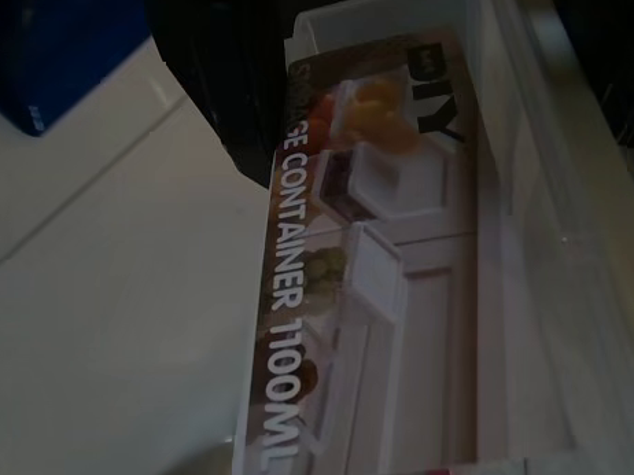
[request] How far is the spot at (x=445, y=218) from where the picture was taken in m?
[reply] 0.085
[request] How far back from the lens is the spot at (x=268, y=433) in m?
[reply] 0.075
[request] Please verify whether the lens is less than 0.2m from the spot at (x=614, y=95). Write 1 for yes and 0 for no.
[reply] 1
[request] Is the spot at (x=277, y=210) in excess of 0.17m from the lens? Write 1 for yes and 0 for no.
[reply] 0
[request] If I'm looking through this camera, how far away is the spot at (x=511, y=354) in m?
[reply] 0.081
[request] please estimate depth for the spot at (x=316, y=422)
In m, please.
[reply] 0.076
[request] Work out how far the spot at (x=305, y=162) is from the camera's viewpoint. In m, please.
[reply] 0.088
